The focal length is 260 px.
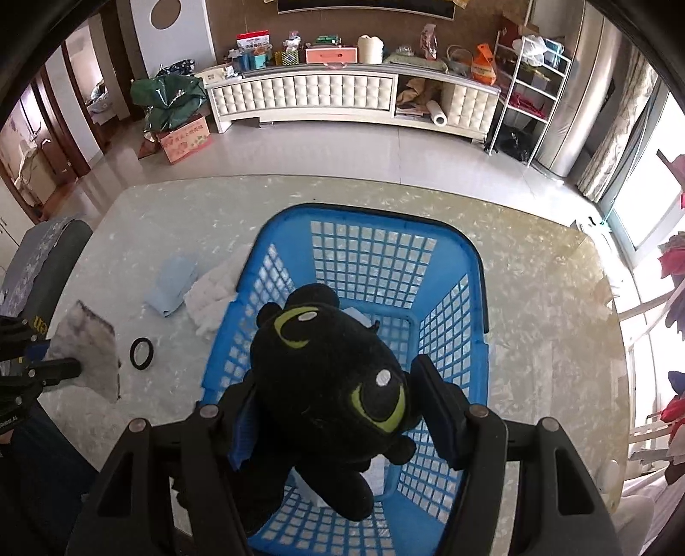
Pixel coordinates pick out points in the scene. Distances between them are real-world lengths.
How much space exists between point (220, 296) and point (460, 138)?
1.626 m

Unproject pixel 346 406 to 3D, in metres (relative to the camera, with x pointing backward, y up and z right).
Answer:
(-0.067, -0.032, 0.001)

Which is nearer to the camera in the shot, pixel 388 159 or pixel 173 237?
pixel 173 237

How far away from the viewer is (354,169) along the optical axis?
109.5 cm

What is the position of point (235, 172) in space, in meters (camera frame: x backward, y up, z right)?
(-1.104, 0.586, -0.532)

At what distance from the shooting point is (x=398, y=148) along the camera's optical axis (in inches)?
46.98

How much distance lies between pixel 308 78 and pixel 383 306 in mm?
1400

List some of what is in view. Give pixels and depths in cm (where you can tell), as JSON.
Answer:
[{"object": "open blue basket", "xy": [475, 273], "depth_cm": 17.2}, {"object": "metal shelf", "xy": [529, 89]}, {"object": "black plush dragon", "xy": [329, 377], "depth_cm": 7.0}, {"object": "white cabinet", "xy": [321, 99], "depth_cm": 115.2}, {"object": "chair", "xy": [46, 256]}]

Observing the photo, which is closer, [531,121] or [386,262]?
[386,262]

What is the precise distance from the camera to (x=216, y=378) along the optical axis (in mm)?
135

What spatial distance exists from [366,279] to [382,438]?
0.183m

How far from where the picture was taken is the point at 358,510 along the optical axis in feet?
0.247

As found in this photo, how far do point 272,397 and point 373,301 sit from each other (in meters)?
0.209

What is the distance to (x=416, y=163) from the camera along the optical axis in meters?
1.135

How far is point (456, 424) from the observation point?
63 millimetres

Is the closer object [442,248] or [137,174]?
[442,248]

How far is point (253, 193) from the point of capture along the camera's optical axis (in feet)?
1.269

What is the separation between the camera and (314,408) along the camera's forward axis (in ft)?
0.225
